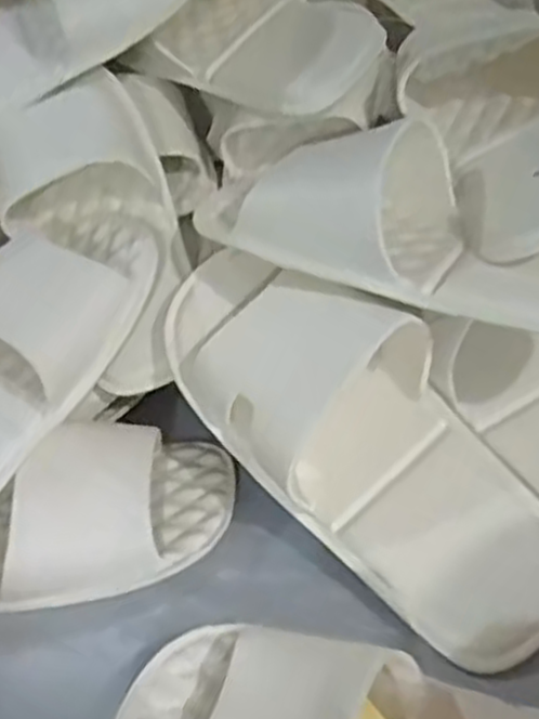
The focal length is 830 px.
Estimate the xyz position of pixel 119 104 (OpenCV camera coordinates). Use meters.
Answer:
(-0.096, -0.164, 0.547)

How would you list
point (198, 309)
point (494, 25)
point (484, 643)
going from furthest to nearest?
point (494, 25)
point (198, 309)
point (484, 643)

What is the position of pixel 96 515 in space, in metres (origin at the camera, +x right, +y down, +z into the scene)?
(-0.090, 0.083, 0.444)

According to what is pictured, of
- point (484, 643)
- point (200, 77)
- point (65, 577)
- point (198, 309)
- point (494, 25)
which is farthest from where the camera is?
point (494, 25)

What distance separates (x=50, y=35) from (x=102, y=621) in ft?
1.19

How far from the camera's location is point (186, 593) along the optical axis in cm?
44.4

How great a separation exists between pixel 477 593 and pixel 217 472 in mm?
168

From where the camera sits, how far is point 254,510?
1.565ft

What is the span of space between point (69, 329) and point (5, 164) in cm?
14.1

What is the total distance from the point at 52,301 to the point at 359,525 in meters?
0.21

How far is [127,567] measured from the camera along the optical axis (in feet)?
1.46

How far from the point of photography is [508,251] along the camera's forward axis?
1.404ft

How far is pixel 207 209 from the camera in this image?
0.52 m

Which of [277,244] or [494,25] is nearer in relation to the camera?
[277,244]

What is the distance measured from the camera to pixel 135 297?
18.35 inches

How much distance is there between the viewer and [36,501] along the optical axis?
441 millimetres

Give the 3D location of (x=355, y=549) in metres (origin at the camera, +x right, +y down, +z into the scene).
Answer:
(0.045, 0.098, 0.426)

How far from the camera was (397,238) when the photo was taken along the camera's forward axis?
1.560 ft

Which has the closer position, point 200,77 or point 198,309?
point 198,309

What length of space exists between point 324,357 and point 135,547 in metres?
0.14

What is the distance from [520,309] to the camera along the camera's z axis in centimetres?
39.9

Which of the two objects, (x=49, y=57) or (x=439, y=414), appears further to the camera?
(x=49, y=57)

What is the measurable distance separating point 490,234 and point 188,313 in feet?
0.59
